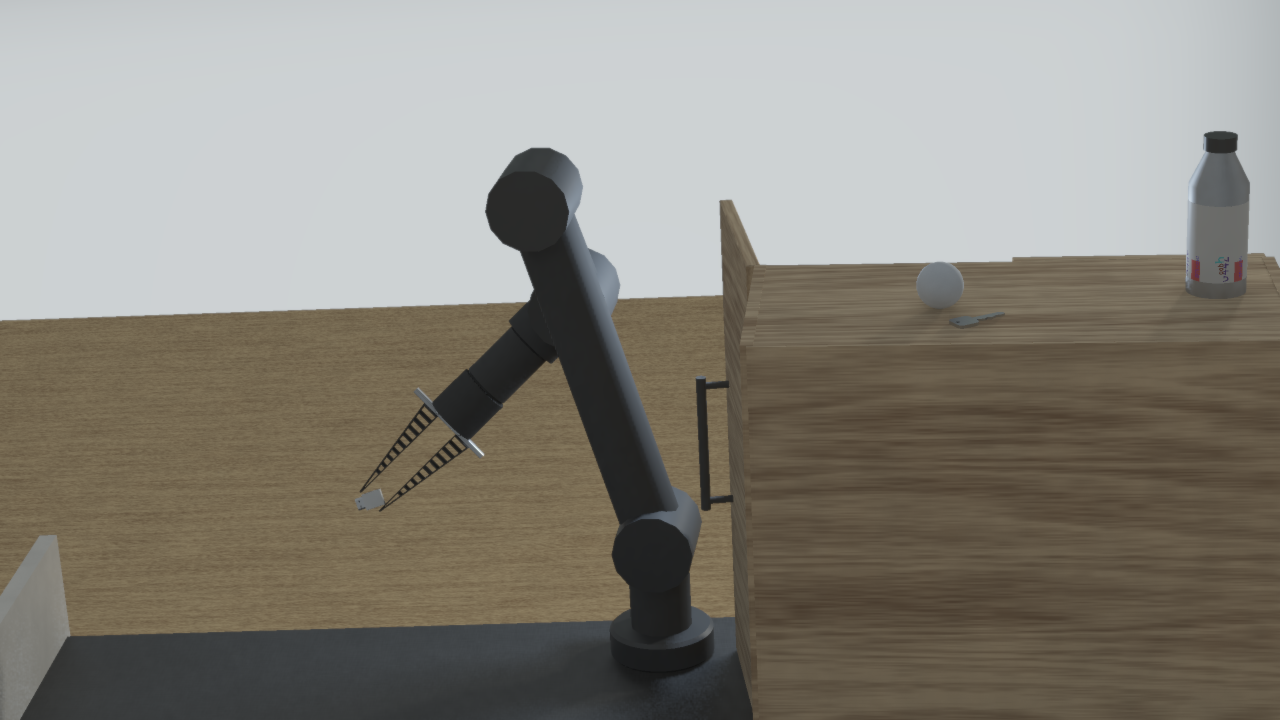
* **camera depth of the plug at 370,500:** 2.78 m
* **the bottle at 1218,221 camera distance:** 2.21 m
* **the key at 972,321 distance from viewpoint:** 2.20 m
* **point-to-point distance the plug at 370,500–the ball at 940,285:** 0.83 m
* **lens-to-ball at 940,285 distance:** 2.22 m
* **d(the spot at 594,382, the bottle at 1218,221):** 0.74 m
* **the spot at 1237,633 distance to camera:** 2.21 m
* **the spot at 703,546 range from camera:** 5.35 m
